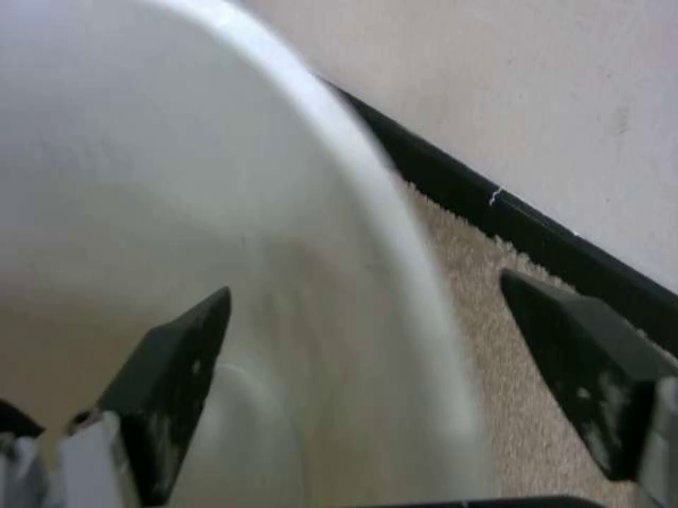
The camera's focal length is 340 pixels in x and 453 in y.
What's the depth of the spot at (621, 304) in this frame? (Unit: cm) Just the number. 34.7
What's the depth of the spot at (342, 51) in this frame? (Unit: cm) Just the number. 38.6
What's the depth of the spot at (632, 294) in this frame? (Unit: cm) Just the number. 33.9
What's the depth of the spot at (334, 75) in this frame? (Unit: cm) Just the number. 41.4
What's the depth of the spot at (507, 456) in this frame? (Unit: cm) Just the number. 31.7
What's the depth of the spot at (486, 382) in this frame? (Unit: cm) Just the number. 33.4
